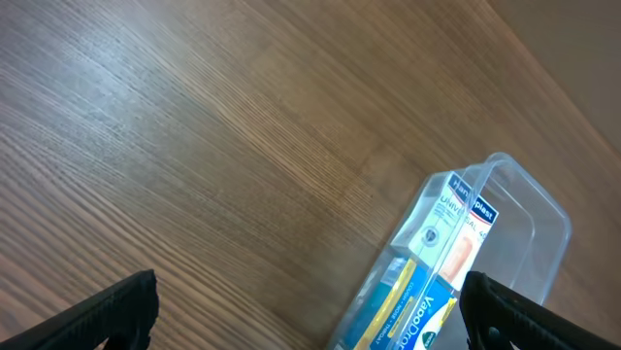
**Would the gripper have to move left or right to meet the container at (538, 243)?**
Right

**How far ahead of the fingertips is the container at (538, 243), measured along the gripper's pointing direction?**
Approximately 8.1 in

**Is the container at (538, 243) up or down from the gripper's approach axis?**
Down

